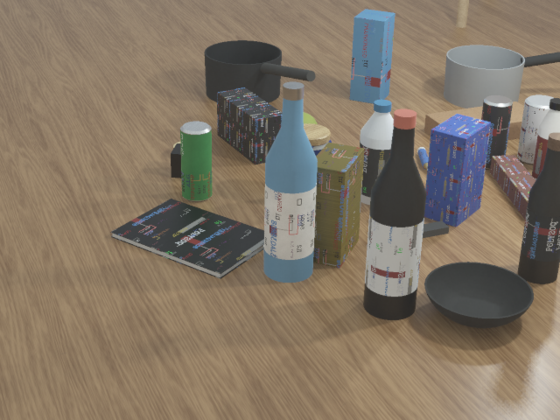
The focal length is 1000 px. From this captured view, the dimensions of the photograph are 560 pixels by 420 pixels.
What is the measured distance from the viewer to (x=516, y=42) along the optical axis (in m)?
2.608

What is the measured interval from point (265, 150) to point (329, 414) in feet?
2.471

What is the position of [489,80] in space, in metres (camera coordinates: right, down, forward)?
(0.447, -0.275, 2.129)

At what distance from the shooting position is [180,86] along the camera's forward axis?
89.06 inches

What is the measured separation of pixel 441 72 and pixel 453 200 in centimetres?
79.4

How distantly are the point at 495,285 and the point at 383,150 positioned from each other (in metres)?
0.337

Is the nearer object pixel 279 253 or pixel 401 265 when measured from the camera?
pixel 401 265

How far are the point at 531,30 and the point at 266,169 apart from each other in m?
1.504

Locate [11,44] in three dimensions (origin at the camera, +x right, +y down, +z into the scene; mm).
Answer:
(-674, -417, 2508)

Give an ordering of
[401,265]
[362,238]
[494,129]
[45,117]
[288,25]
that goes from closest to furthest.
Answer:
[401,265]
[362,238]
[494,129]
[45,117]
[288,25]

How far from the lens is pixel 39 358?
52.09 inches

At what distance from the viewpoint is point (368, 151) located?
1.705 meters

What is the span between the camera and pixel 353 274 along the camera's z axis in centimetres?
153.4

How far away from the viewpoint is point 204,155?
5.584ft

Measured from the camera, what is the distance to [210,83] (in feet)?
7.128

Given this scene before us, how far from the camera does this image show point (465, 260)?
158.0 centimetres

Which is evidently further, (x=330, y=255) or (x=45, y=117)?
(x=45, y=117)
